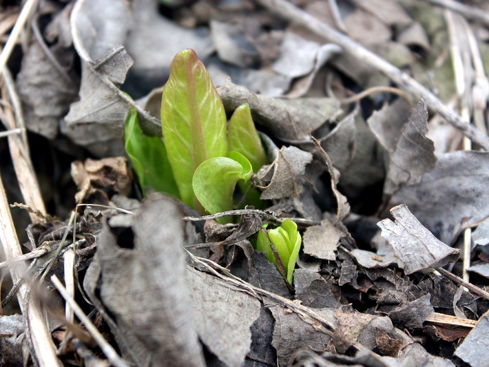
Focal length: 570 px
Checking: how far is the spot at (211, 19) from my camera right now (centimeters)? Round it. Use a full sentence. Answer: The depth of the spot at (211, 19) is 28 centimeters.
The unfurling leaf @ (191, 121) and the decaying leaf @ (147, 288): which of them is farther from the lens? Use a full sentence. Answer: Of the unfurling leaf @ (191, 121) and the decaying leaf @ (147, 288), the more distant from the viewpoint is the unfurling leaf.
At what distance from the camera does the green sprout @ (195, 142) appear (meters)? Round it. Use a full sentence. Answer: Measured from the camera, the green sprout @ (195, 142) is 0.20 meters away.
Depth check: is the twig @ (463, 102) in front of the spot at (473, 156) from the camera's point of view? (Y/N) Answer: N
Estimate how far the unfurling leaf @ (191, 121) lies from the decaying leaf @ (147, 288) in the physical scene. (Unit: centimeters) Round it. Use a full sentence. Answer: The actual distance between the decaying leaf @ (147, 288) and the unfurling leaf @ (191, 121) is close to 6 centimeters.
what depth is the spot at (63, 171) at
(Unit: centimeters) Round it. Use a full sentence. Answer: The distance from the camera to the spot at (63, 171) is 27 centimeters.
